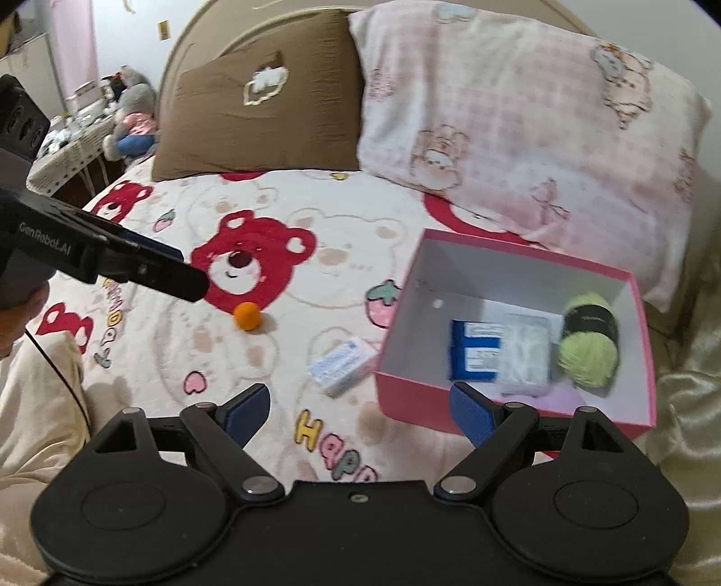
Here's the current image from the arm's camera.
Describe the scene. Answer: A black gripper is held over a bed with a white bedcover printed with red bears and strawberries. An open box with several items inside sits on the bed, with a small orange object and a small pale packet lying beside it. Two pillows rest against the headboard, and a plush toy is visible in the background.
Quick one: depth of the green yarn ball at [588, 343]? Answer: 12.1 inches
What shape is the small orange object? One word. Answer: Round
Quick one: depth of the pink box at [414, 402]? Answer: 12.1 inches
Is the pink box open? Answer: Yes, it's open.
Which is closer: the spot at [375, 304], the spot at [455, 544]? Answer: the spot at [455, 544]
